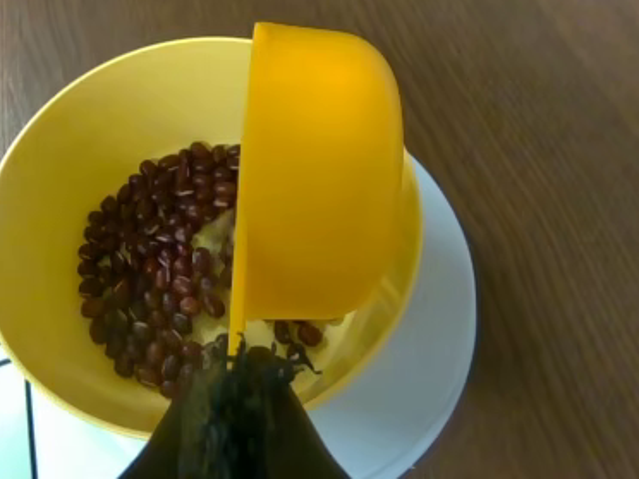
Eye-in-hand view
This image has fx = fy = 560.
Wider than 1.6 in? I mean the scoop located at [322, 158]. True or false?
false

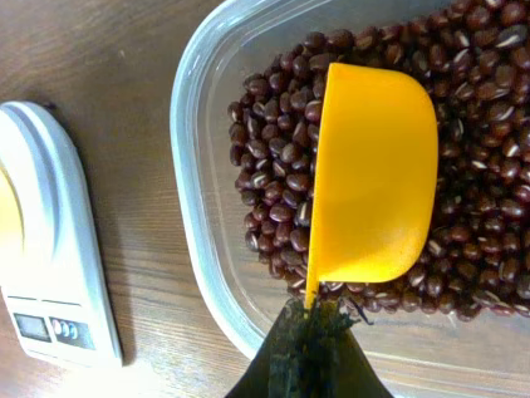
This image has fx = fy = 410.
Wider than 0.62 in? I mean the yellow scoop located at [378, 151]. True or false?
true

